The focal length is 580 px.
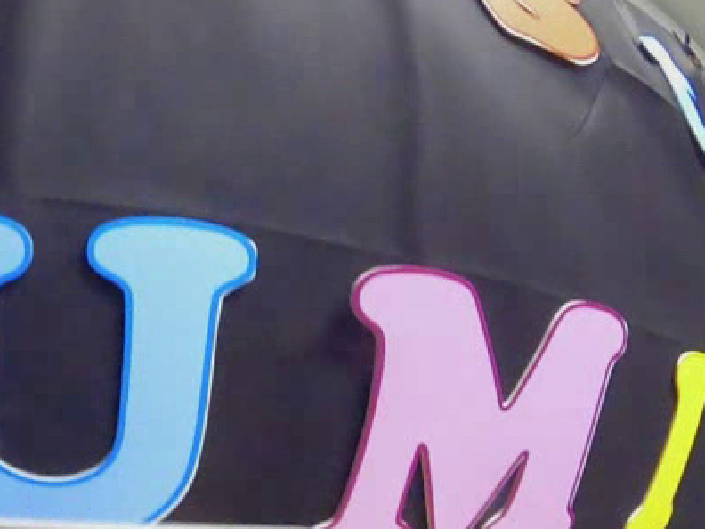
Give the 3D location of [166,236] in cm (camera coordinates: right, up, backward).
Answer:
(-14.1, 2.6, -42.4)

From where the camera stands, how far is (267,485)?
0.459 m

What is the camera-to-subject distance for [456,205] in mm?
538

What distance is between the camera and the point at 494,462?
557 mm

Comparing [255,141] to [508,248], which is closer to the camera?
[255,141]

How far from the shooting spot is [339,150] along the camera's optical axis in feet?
1.610

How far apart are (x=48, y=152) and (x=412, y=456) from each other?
1.433 ft

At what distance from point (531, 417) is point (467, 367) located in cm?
11.3

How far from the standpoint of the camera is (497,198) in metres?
0.562

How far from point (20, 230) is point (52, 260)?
1.45 inches

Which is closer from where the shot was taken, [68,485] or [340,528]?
[68,485]

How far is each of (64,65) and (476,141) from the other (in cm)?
38.0

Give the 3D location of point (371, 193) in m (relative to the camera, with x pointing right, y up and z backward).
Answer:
(0.020, 0.069, -0.499)

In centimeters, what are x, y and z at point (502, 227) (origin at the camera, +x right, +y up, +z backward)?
(15.5, 4.8, -56.2)

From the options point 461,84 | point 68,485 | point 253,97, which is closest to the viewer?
point 68,485

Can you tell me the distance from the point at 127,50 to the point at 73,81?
2.18 inches

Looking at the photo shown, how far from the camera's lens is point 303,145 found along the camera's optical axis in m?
0.478

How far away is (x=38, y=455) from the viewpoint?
373 millimetres

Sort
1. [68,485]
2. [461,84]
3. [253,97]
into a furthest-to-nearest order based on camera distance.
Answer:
[461,84] > [253,97] > [68,485]

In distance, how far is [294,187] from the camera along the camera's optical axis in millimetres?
472

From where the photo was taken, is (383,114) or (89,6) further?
(383,114)

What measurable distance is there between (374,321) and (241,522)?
231 millimetres

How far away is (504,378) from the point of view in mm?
558
